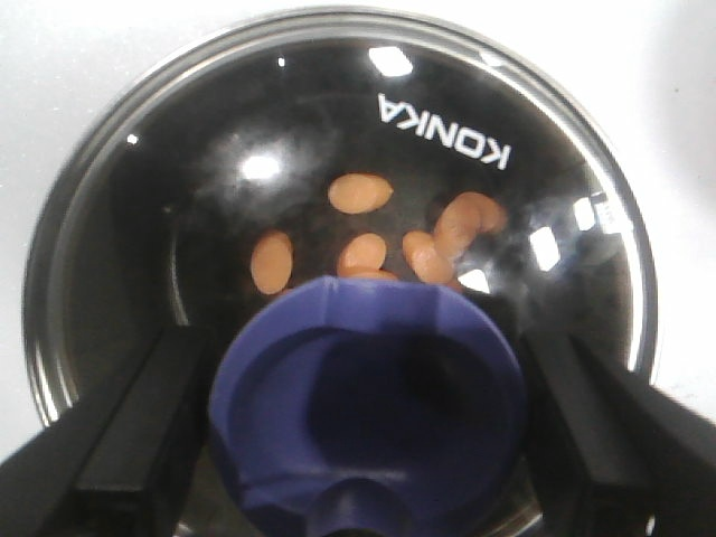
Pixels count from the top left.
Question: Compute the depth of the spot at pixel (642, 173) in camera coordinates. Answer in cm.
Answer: 24.0 centimeters.

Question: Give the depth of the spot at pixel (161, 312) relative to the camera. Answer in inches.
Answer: 8.5 inches.

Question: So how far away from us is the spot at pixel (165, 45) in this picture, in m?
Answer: 0.220 meters.

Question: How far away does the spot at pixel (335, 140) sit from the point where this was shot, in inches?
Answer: 8.4 inches.

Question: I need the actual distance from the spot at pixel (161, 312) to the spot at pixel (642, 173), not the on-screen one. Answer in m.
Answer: 0.210 meters.

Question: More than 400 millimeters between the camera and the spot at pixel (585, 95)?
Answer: No.

